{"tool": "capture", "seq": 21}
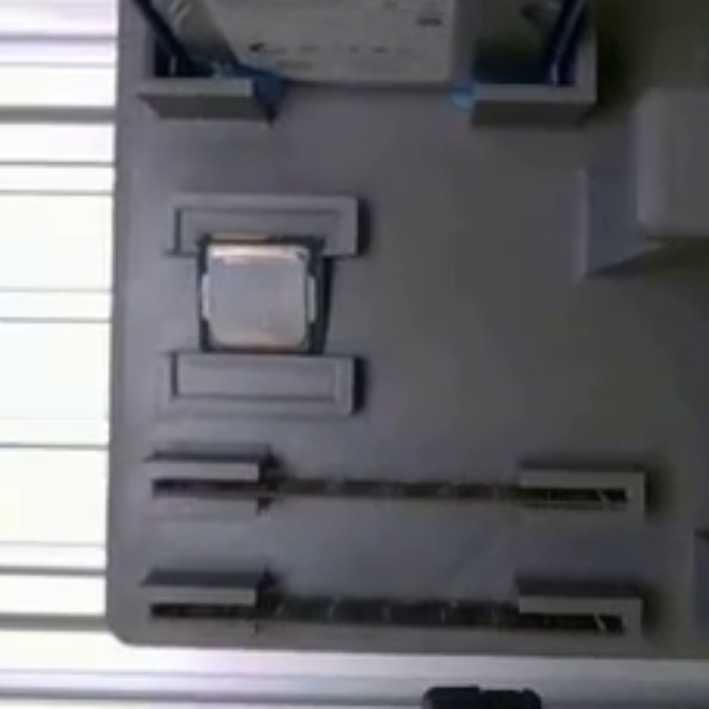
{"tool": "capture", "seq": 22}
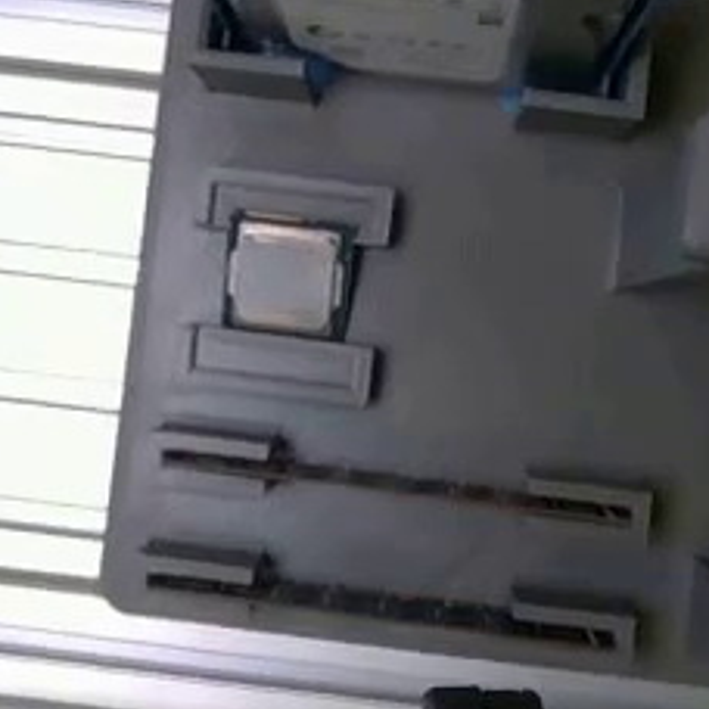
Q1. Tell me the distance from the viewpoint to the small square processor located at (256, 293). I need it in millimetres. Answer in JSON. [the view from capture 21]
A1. {"answer_mm": 363}

